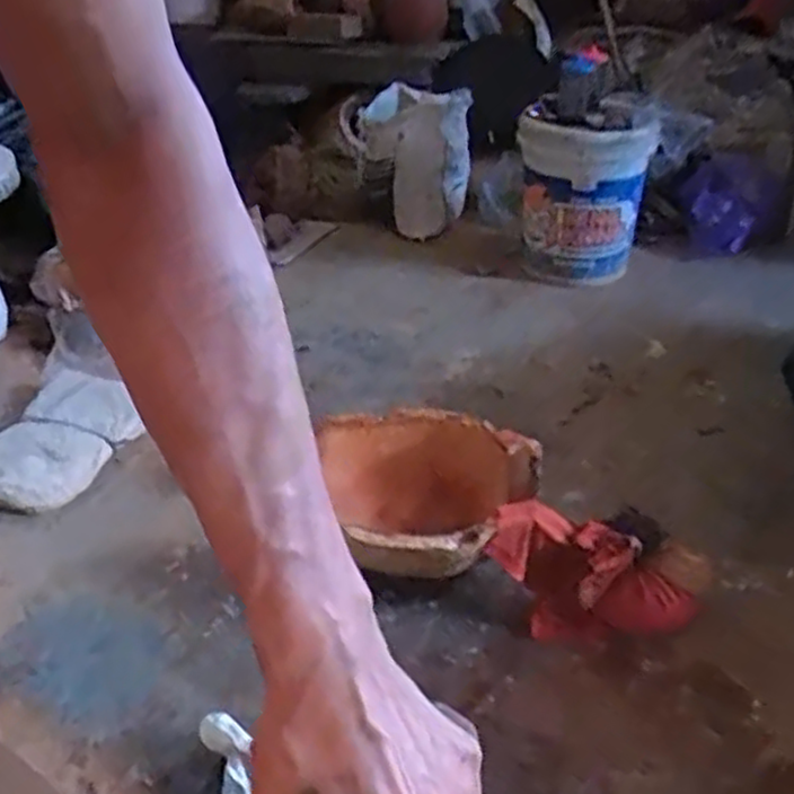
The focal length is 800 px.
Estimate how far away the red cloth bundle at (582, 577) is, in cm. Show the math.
Opposite edges: (485, 548), (703, 580)
True size: about 28.5 cm
Apparent size = sqrt((703 - 485)^2 + (580 - 548)^2) = 220 px
Depth = focal length * true size / apparent size = 800 * 28.5 / 220 = 103.6 cm
